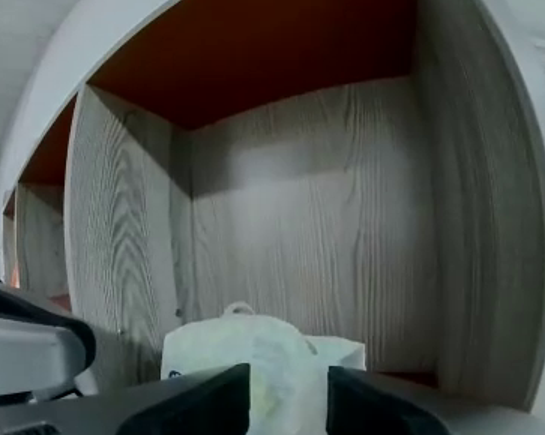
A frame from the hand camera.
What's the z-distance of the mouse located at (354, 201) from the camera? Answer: Mouse not found
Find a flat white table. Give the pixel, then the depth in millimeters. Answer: Flat white table not visible
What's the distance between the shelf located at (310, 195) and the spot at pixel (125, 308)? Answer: 186 mm
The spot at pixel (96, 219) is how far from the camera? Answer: 157 mm
